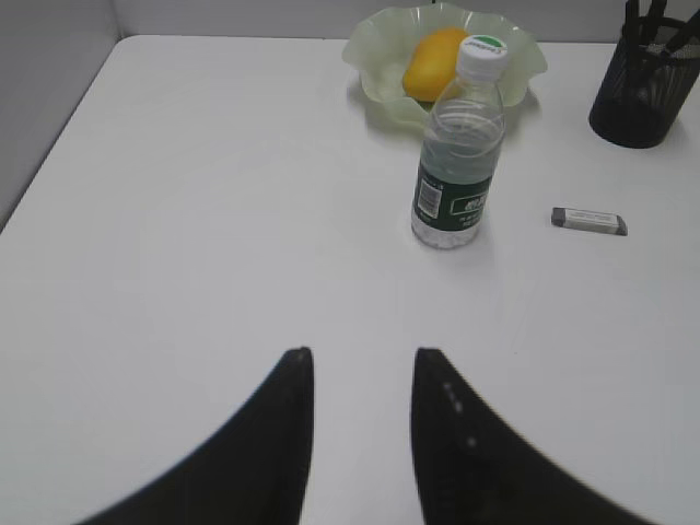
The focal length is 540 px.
planar fingertip move to the bottle near (x=465, y=130) = 7.6 centimetres to the right / 1.5 centimetres up
fingertip distance (the eraser near (x=564, y=218)) = 40.0 centimetres
remaining gripper advance to the bottle near (x=465, y=130) = 27.9 centimetres
